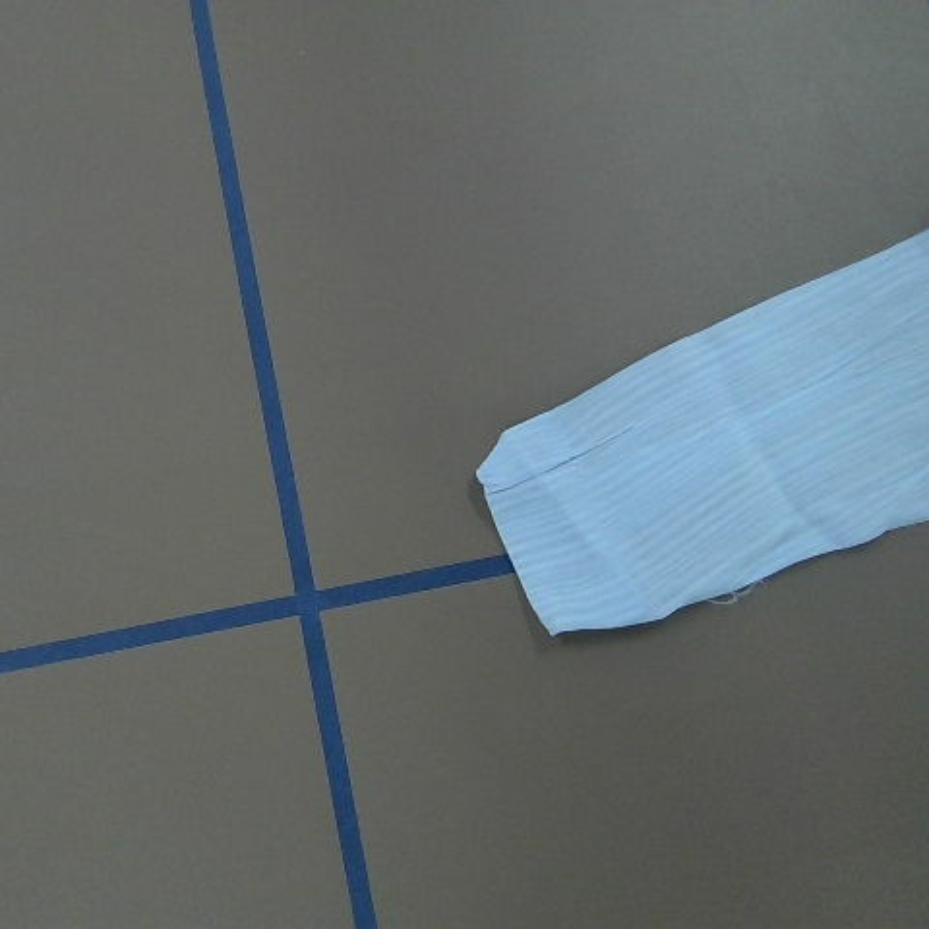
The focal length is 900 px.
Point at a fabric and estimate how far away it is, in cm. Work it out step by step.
Position in the image: (790, 434)
Endpoints: (708, 329), (812, 554)
Span in the image = sqrt((812 - 708)^2 + (554 - 329)^2) = 248 px
True span: about 12.2 cm
Distance = focal length * true span / span in the image = 900 * 12.2 / 248 = 44.3 cm
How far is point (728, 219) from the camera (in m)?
0.470
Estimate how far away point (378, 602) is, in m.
0.439
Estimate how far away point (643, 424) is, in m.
0.449
